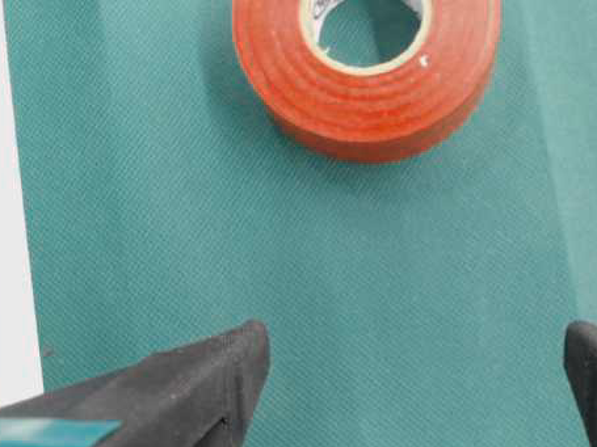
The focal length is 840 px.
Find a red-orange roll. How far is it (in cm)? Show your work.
Position in the image: (387, 112)
Edge pixels: (251, 81), (487, 81)
Size in the image = 487 - 251 = 236 px
Real size: about 6.4 cm
Depth = focal length * real size / size in the image = 840 * 6.4 / 236 = 22.8 cm
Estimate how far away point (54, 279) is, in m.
0.239
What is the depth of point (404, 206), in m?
0.240
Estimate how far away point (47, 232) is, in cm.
24.1
